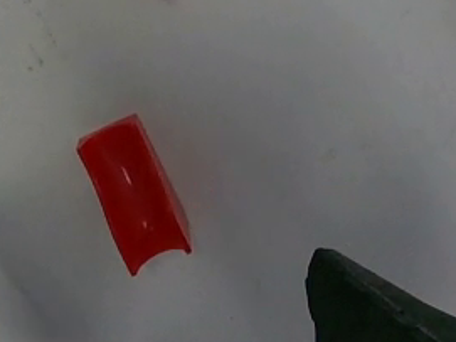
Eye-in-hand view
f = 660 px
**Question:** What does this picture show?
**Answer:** A red block with a curved hollow along it lies on a pale grey surface, with a dark gripper finger poking in at the lower right.

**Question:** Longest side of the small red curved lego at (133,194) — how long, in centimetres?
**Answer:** 3.4cm

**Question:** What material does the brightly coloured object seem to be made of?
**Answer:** It seems to be made of shiny plastic.

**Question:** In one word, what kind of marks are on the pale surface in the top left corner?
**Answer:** Specks

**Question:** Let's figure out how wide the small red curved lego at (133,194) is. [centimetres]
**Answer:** 1.8cm

